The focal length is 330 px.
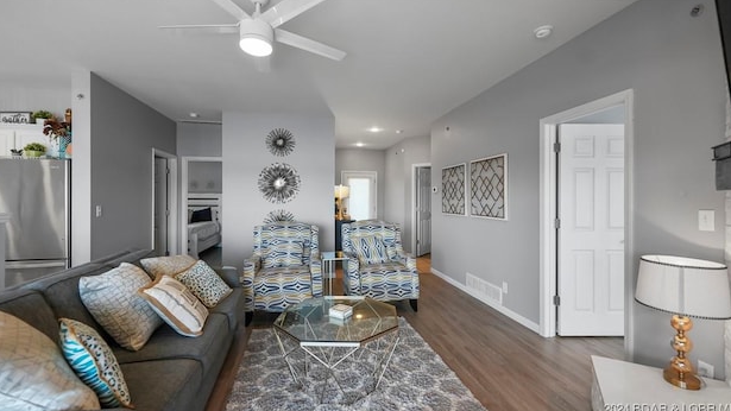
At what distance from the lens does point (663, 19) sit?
1955 millimetres

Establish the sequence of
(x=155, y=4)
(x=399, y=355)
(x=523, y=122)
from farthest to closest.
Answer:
1. (x=523, y=122)
2. (x=399, y=355)
3. (x=155, y=4)

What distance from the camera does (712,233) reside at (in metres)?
1.69

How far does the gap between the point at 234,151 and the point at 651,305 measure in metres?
4.79

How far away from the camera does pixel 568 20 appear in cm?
234

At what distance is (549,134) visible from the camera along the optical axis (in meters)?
2.93

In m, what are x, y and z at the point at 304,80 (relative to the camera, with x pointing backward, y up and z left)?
(-3.48, 1.33, 0.64)

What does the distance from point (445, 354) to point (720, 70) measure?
7.93 ft

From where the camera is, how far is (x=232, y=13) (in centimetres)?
176

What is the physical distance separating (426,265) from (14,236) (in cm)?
550

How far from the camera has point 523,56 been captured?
292cm

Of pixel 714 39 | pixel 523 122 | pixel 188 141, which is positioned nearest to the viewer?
pixel 714 39

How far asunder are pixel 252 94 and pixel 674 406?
434 centimetres

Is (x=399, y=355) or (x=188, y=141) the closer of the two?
(x=399, y=355)

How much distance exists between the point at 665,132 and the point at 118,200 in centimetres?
498

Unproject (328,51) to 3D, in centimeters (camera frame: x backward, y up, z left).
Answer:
(-215, 101, 24)

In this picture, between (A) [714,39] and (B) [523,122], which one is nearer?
(A) [714,39]

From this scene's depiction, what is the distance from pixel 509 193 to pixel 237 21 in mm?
2919

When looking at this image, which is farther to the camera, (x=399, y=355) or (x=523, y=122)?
(x=523, y=122)

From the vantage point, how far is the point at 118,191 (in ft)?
12.4

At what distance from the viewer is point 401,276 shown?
11.7 ft

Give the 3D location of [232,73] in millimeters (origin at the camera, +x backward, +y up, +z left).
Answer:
(-3275, 1323, 1329)

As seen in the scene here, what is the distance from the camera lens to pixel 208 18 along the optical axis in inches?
89.3
